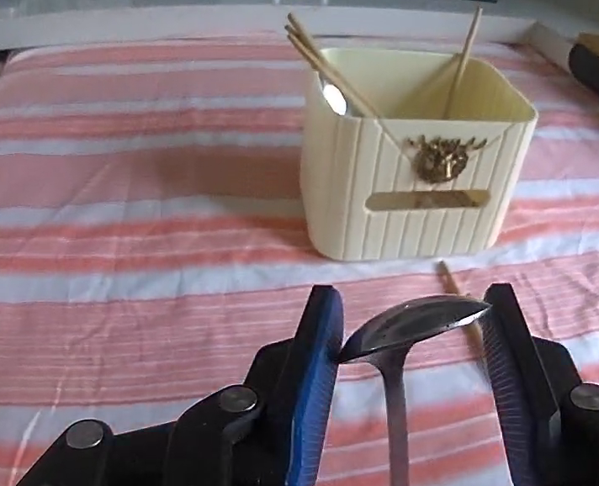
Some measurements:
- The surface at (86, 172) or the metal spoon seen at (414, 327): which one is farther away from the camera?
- The surface at (86, 172) is further away.
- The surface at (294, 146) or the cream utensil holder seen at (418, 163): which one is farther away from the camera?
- The surface at (294, 146) is further away.
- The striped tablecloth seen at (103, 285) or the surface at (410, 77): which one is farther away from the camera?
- The surface at (410, 77) is further away.
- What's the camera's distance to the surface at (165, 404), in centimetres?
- It's about 29.7cm away.
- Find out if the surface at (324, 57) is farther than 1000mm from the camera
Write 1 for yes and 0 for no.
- 0
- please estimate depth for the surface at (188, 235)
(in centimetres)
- The depth is 40.6cm.
